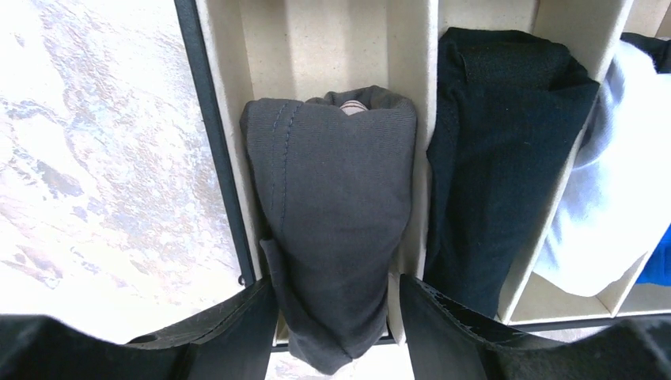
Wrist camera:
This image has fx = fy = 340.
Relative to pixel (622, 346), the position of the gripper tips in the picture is higher.
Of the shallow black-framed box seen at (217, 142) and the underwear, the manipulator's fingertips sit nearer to the underwear.
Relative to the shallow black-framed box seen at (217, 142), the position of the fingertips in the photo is lower.
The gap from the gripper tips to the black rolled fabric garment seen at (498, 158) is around 3.1 in.
